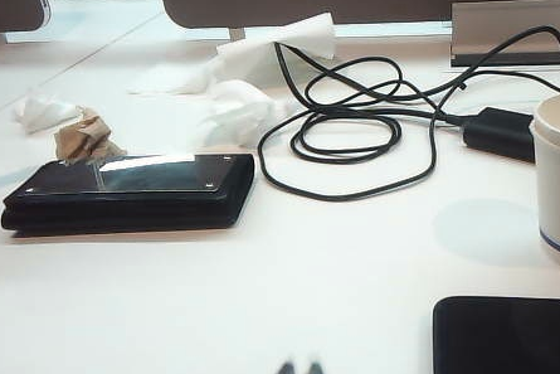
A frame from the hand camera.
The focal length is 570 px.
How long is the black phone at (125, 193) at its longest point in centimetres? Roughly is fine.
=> 18 centimetres
